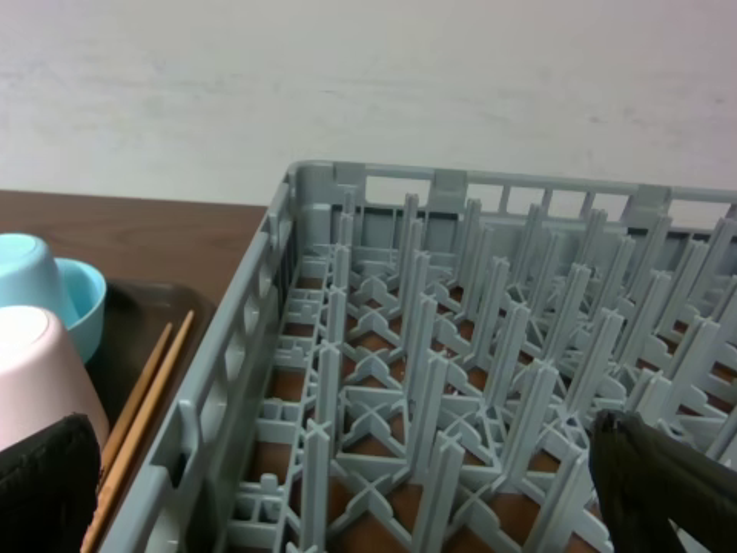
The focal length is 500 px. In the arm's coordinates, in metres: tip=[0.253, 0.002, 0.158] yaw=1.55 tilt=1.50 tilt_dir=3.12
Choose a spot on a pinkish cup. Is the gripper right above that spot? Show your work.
Pinkish cup: at (16, 383)
Spot straight below the gripper: below the image
Offset right in the image ≈ -0.149 m
Offset up in the image ≈ 0.114 m
Image right, in the arm's axes = (cos(yaw), sin(yaw)) = (cos(1.55), sin(1.55)) = (0.021, 1.000)
Image up, in the arm's axes = (-sin(yaw), cos(yaw)) = (-1.000, 0.021)
Move = offset right × image right + offset up × image up = -0.149 × (0.021, 1.000) + 0.114 × (-1.000, 0.021) = (-0.117, -0.147) m
Target = tip + move = (0.253, 0.002) + (-0.117, -0.147) = (0.136, -0.145) m
Length of the move = √((-0.117)² + (-0.147)²) = 0.188 m
Lined up (within 0.02 m)? 0.188 ≥ 0.02, so no
